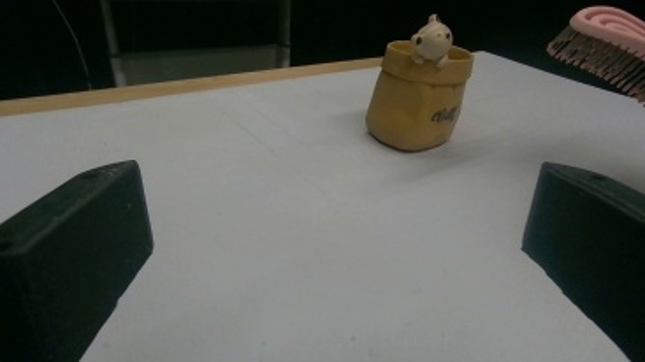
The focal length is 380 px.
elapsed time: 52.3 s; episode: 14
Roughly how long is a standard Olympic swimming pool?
50 metres
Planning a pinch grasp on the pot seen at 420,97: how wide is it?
0.073 metres
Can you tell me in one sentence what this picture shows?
A robot gripper's two dark jaws are open over a white tabletop, with a yellowish-brown pot decorated with a small white animal figure and part of a pink brush farther back.
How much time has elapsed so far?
52.3 s
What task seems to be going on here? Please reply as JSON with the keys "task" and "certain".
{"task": "possibly getting ready to pick up or move an object on the table with the open gripper", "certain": false}
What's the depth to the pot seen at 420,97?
0.303 metres
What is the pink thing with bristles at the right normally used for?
Brushing hair
